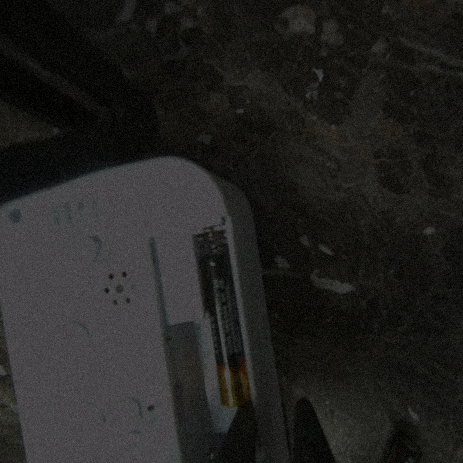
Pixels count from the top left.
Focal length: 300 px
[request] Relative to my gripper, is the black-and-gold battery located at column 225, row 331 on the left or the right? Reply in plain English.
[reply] Left, no doubt.
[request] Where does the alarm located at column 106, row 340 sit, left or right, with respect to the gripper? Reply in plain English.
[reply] I'd say left.
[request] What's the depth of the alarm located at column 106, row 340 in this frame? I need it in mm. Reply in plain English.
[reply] 87 millimetres from the camera.
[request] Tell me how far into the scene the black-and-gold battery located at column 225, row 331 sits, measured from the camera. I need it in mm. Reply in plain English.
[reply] That's 86 millimetres.
